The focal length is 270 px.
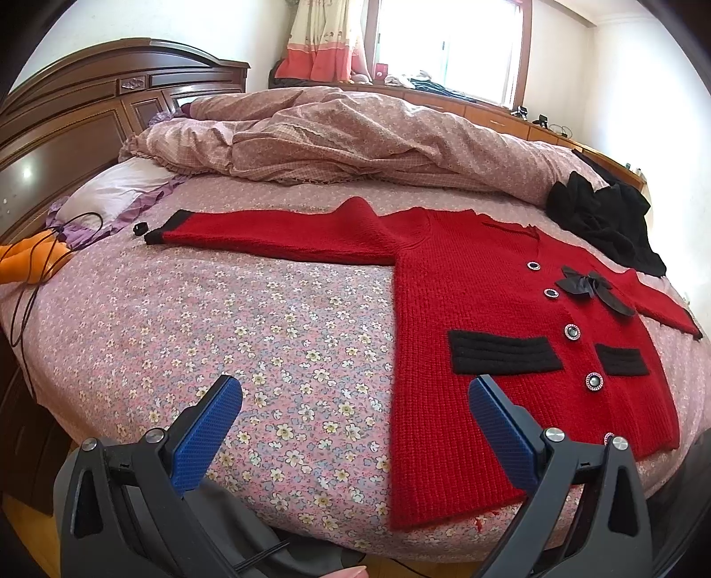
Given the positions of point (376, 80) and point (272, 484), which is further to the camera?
point (376, 80)

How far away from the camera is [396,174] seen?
55.2 cm

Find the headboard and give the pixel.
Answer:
(89, 116)

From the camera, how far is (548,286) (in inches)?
12.03

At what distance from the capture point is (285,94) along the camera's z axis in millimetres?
691

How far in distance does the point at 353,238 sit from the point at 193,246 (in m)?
0.224

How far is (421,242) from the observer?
346 millimetres

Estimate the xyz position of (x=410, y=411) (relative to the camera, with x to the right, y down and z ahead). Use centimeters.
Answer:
(3.9, 8.0, 17.8)

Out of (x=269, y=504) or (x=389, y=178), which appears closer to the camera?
(x=269, y=504)

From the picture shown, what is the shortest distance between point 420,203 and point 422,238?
0.175m

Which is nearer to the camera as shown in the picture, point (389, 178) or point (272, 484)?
point (272, 484)

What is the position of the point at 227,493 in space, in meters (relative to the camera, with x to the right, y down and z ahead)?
(-0.082, 0.126, 0.128)

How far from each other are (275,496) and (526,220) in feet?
2.087

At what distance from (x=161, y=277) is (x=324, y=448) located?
275mm

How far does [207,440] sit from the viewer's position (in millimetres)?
74

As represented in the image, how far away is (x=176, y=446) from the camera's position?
58mm

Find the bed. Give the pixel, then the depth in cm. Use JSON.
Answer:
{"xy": [267, 338], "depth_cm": 22.3}

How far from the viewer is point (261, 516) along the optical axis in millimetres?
125

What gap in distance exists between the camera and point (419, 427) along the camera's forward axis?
0.168 metres
